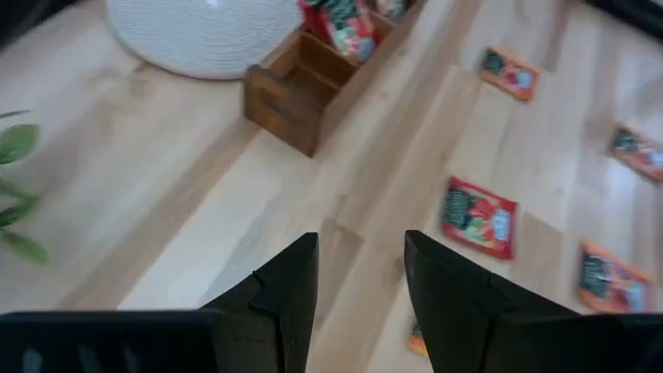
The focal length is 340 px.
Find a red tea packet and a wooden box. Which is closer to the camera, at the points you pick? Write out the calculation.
Red tea packet: at (478, 212), depth ~ 32.1 cm
Wooden box: at (284, 107), depth ~ 27.4 cm
Compare the depths: 27.4 < 32.1
Answer: wooden box
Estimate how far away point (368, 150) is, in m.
0.329
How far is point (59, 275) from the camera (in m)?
0.229
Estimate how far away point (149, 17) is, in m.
0.330
